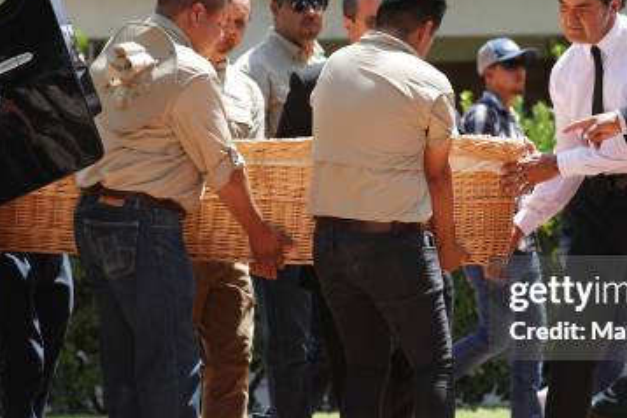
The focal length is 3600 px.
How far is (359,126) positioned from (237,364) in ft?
5.44

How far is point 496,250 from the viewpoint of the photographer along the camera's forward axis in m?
14.2

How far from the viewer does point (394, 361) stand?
14966 millimetres

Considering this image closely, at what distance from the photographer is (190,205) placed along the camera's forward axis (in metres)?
13.4

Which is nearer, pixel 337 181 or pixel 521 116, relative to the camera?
pixel 337 181

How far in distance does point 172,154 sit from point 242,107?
224 cm

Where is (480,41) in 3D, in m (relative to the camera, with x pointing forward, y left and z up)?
(34.88, -1.62, 1.63)

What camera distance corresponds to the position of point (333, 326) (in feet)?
49.7

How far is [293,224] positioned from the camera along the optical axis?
14.1 metres

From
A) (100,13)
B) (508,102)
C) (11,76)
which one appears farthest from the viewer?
(100,13)

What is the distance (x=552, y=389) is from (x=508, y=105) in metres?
6.62

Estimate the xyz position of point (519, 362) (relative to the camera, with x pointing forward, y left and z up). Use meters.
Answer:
(20.13, -1.15, -0.86)

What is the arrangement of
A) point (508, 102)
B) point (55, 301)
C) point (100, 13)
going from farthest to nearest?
point (100, 13) → point (508, 102) → point (55, 301)

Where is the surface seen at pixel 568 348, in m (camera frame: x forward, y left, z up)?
(14.63, -1.04, -0.57)

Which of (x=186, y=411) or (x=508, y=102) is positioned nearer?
(x=186, y=411)

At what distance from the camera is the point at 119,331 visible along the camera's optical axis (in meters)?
13.5

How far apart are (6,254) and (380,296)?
195cm

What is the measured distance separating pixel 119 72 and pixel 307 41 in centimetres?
393

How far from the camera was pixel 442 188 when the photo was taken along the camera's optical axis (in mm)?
13601

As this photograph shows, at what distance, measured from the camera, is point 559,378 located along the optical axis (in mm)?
14566

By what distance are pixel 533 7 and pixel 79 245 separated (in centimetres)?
2108

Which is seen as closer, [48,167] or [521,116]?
[48,167]

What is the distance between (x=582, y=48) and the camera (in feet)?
48.7
